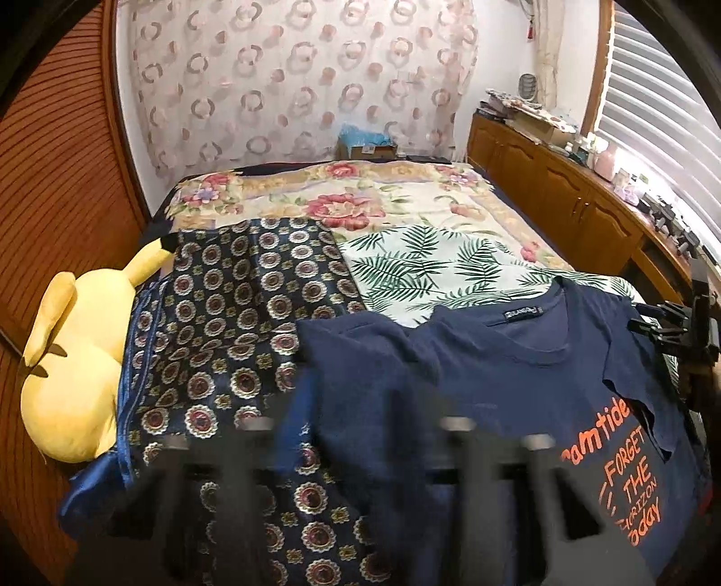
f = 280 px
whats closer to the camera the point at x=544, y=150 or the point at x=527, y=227 point at x=527, y=227
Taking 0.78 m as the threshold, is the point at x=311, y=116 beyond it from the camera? yep
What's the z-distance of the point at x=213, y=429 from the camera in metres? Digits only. 0.102
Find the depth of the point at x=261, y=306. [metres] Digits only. 0.162
